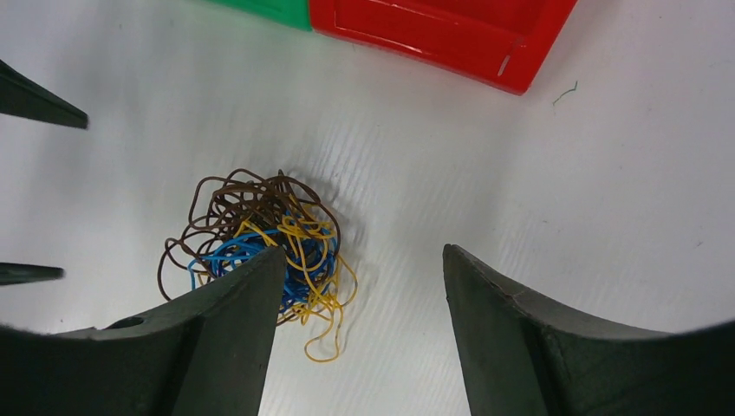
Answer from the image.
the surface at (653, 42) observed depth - 19.6 cm
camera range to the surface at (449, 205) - 22.6 cm
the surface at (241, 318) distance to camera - 9.8 cm
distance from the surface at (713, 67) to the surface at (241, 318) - 25.2 cm
